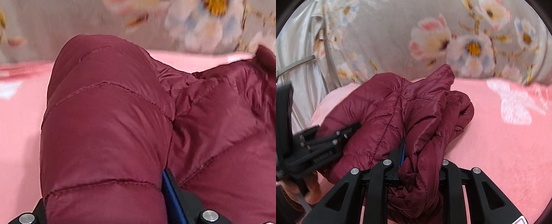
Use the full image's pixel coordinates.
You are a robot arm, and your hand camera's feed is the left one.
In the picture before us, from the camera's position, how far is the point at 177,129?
0.468ft

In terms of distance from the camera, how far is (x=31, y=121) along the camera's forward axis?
297 mm

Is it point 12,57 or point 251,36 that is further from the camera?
point 251,36

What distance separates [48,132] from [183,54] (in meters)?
0.453

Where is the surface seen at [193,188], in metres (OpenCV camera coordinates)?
(0.033, 0.044, 0.115)

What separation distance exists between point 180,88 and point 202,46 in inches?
15.03

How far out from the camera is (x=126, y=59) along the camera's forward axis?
0.161m

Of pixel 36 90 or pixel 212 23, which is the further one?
pixel 212 23

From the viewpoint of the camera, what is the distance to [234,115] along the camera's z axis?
0.148m

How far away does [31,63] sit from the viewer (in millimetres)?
431

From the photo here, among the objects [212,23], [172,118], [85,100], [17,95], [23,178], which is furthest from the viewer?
[212,23]

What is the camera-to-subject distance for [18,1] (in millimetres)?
329

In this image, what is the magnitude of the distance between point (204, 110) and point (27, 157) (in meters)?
0.214

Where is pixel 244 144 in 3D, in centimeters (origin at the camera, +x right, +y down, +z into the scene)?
(7.2, 2.1, 13.1)

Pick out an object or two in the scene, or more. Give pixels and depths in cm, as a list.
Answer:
- dark red quilted puffer jacket (110, 138): 10.2 cm

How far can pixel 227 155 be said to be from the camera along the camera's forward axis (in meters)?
0.125

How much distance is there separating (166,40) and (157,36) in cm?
2.5

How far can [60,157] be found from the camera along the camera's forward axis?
9.3 cm
